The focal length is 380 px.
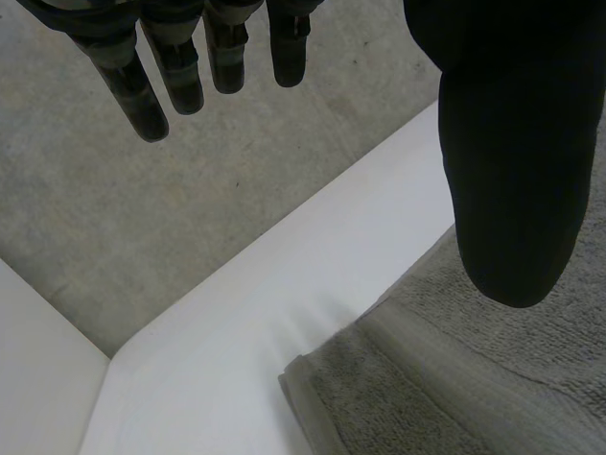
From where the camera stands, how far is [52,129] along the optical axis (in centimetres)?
56.8

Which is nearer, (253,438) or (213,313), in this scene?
(253,438)

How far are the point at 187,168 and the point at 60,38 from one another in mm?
255

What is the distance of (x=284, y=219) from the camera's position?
0.694 m

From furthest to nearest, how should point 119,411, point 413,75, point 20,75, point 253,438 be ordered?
point 413,75, point 20,75, point 119,411, point 253,438

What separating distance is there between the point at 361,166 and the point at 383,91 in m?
0.162

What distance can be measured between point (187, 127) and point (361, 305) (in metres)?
0.438

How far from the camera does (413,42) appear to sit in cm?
72.5

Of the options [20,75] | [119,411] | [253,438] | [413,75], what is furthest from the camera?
[413,75]

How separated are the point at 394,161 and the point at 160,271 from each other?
439 millimetres

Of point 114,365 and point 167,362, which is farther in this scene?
point 114,365

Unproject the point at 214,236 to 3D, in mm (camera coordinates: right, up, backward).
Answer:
(-158, -16, -670)

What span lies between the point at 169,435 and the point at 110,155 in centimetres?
43.9

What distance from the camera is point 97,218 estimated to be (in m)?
0.608

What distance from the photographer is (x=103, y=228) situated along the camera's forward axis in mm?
613

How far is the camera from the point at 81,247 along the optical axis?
23.92 inches

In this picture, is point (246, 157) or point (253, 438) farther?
point (246, 157)

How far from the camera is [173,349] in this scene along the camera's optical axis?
0.501 meters

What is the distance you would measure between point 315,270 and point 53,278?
17.49 inches

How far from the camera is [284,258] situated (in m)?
0.542

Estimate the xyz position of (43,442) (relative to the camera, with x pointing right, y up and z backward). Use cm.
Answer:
(-28.1, -23.2, -40.2)

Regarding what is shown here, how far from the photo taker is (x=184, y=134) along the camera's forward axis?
626 mm

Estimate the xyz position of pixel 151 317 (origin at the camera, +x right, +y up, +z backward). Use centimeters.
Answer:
(-26.8, -15.8, -65.9)
